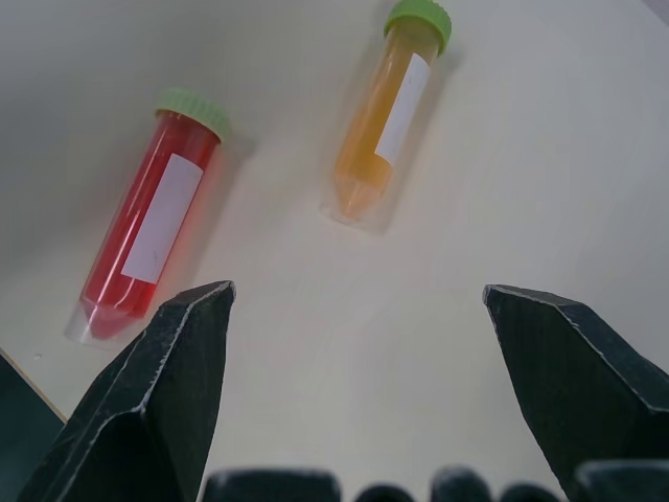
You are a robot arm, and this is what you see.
(1) How far off is the red tube from whoever took this picture in inches? No need to be exact. If it isn't there, say not visible.
Solution: approx. 7 in
(2) What is the distance between the yellow tube seen at [386, 115] and the surface at [614, 411], measured point to point in inches? No need to be exact. If it isn't there, say not visible.
Solution: approx. 7 in
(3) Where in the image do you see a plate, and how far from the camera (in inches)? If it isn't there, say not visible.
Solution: not visible
